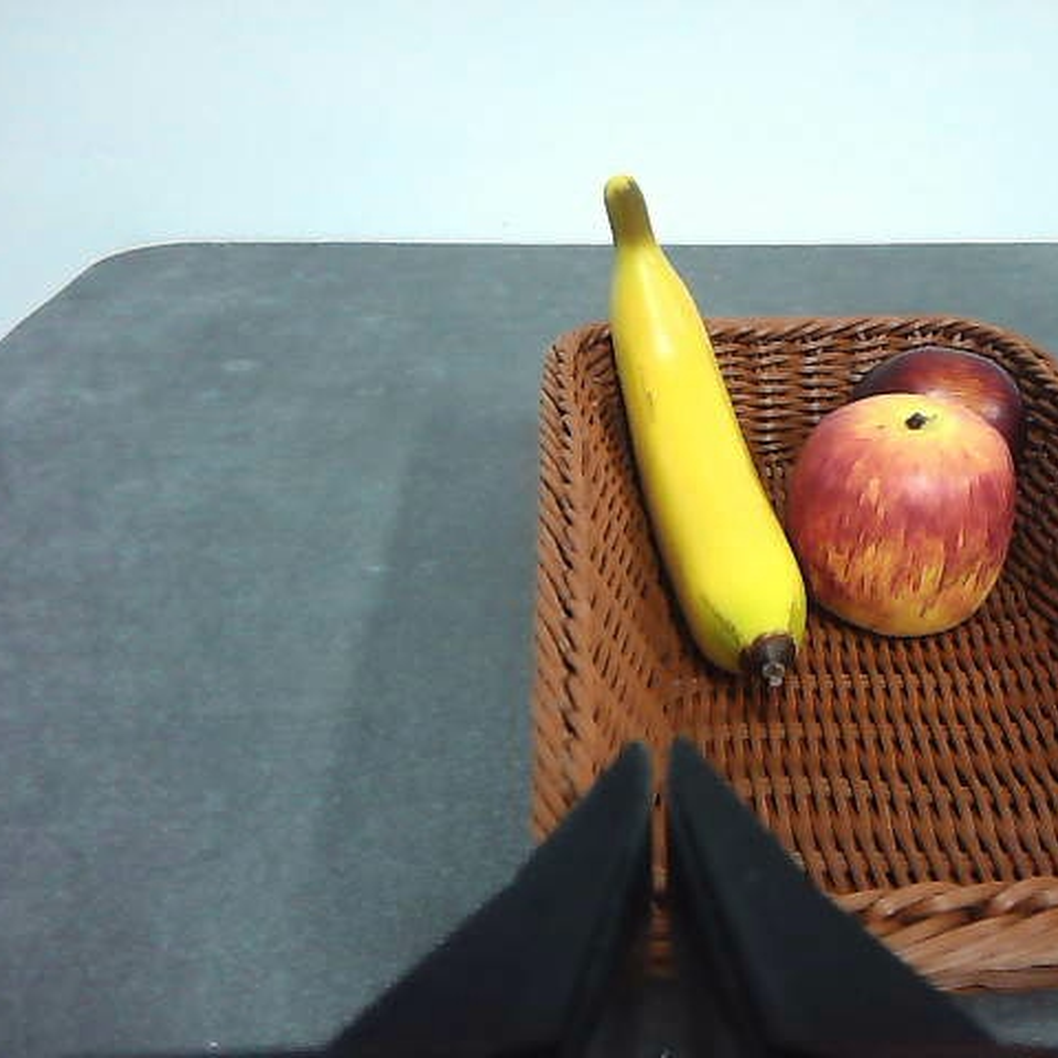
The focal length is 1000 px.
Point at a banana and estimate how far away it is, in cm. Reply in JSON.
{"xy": [702, 474], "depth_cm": 32.2}
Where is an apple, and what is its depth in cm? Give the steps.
Pixel: (904, 510)
Edge pixels: (890, 633), (908, 395)
Apparent span = sqrt((908 - 890)^2 + (633 - 395)^2) = 239 px
True span ≈ 7.5 cm
Depth = focal length * true span / apparent span = 1000 * 7.5 / 239 = 31.4 cm
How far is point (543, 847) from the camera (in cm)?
9.5
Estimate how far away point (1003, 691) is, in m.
0.304
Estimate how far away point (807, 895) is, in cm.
8.5
